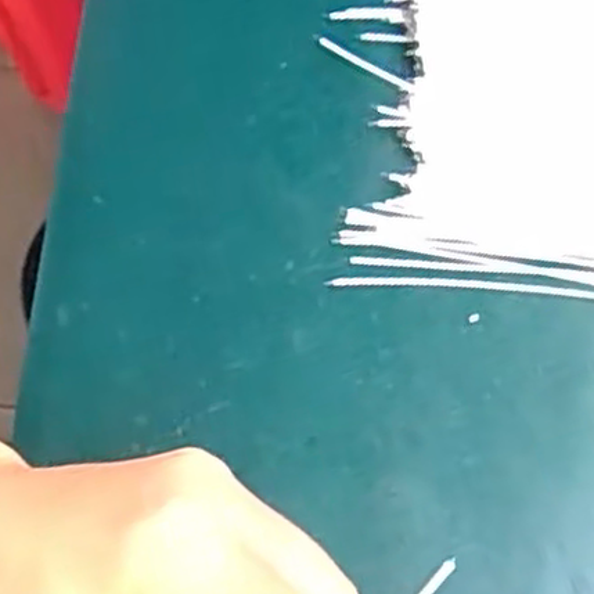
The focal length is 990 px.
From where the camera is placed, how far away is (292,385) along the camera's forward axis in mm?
311

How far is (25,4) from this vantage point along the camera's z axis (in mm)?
1040

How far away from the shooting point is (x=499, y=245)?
32.2 cm

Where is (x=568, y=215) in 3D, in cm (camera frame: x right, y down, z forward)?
(8.8, -2.6, 32.3)

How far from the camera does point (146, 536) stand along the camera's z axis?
22.2 cm

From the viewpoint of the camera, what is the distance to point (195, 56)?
35.0cm

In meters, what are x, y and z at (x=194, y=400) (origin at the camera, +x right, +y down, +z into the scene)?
(-0.032, 0.033, 0.312)

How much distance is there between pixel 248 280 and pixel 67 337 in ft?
0.199

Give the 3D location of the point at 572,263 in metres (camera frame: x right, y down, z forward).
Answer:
(0.089, -0.011, 0.319)

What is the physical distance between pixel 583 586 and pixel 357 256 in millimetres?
125

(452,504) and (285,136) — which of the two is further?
(285,136)

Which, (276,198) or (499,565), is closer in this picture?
(499,565)

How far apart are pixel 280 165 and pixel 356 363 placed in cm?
7.1

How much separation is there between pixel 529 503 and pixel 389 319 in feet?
0.240

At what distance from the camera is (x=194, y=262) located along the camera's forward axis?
326 millimetres

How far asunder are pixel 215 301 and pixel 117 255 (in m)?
0.036

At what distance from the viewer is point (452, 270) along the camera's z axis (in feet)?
1.055

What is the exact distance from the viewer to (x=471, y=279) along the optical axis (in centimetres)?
32.1

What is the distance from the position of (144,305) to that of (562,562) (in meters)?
0.154

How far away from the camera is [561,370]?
30.7cm

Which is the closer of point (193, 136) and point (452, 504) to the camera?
point (452, 504)
